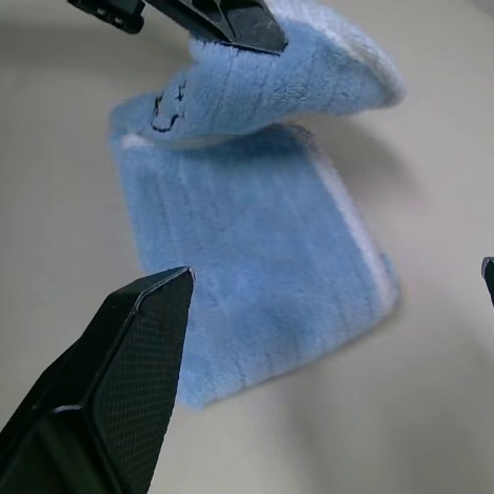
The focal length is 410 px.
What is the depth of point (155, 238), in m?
0.202
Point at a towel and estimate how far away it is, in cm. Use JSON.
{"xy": [236, 197], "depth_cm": 21.3}
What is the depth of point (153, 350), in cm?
7.5
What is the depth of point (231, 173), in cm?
21.9
